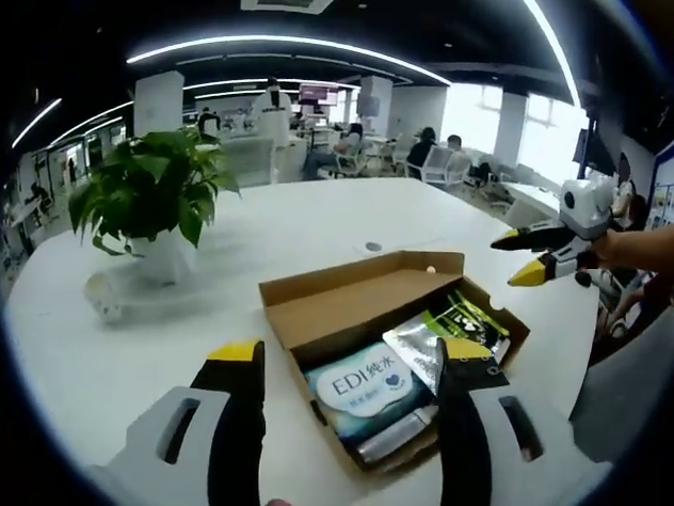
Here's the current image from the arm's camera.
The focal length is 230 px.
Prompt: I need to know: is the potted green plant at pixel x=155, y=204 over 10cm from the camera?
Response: Yep

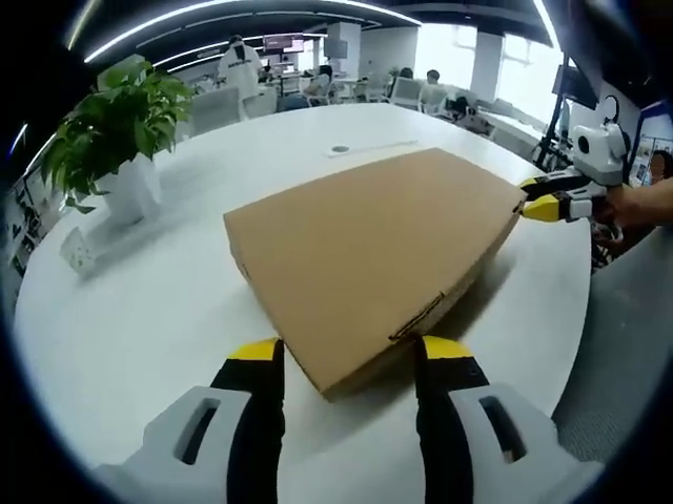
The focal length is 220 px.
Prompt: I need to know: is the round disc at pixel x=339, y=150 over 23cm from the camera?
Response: Yep

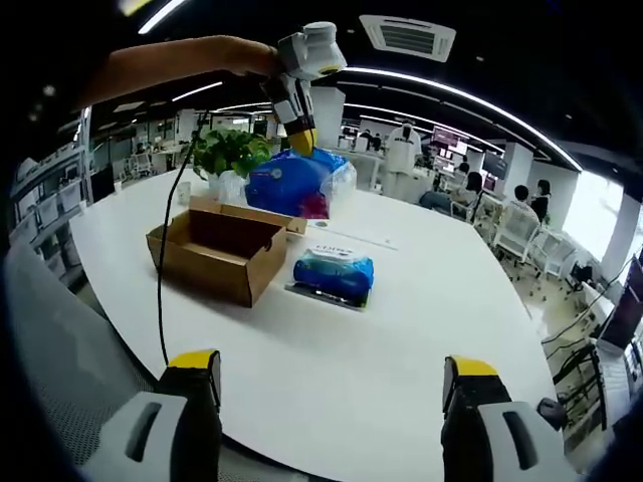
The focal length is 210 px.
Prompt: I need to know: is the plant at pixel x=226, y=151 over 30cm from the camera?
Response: Yep

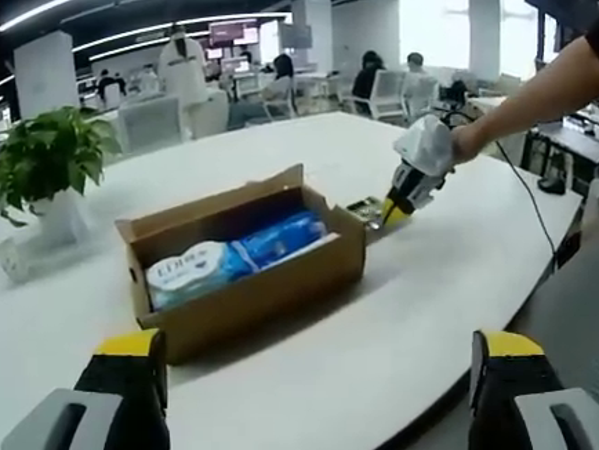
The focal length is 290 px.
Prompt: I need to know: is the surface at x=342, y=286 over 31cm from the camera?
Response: Yep

